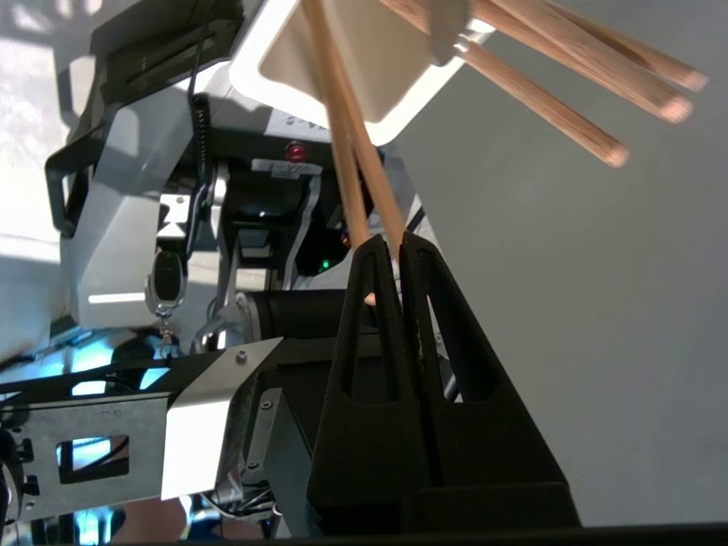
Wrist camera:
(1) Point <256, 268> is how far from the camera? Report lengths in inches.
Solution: 32.0 in.
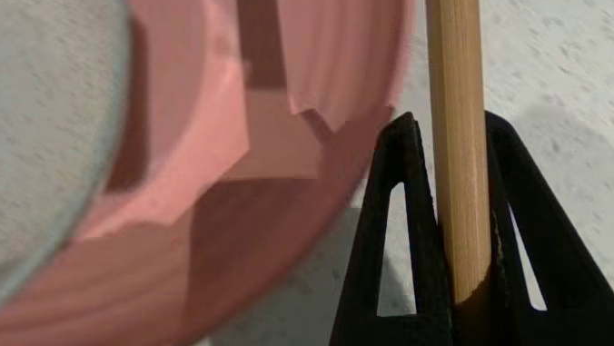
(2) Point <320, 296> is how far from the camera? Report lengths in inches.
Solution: 7.0 in.
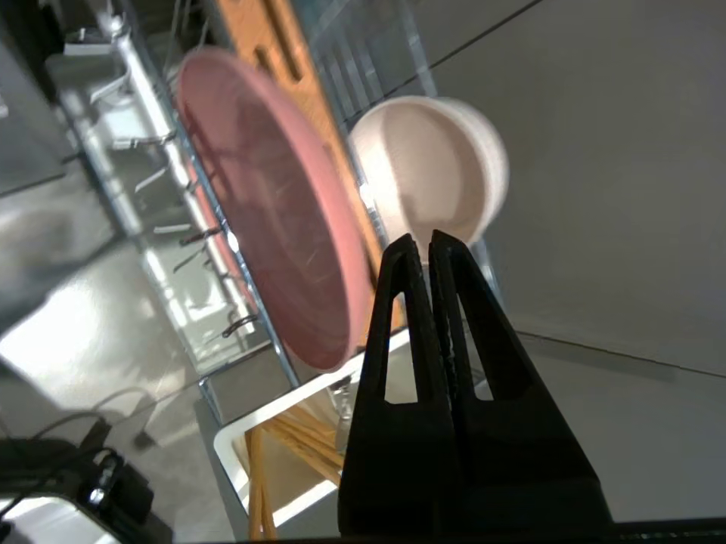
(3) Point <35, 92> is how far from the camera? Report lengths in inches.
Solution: 15.8 in.
